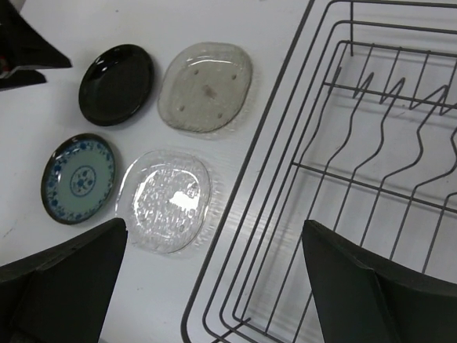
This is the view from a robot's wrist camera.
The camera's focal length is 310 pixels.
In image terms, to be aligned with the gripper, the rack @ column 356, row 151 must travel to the left.
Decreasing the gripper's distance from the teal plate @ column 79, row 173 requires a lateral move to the left.
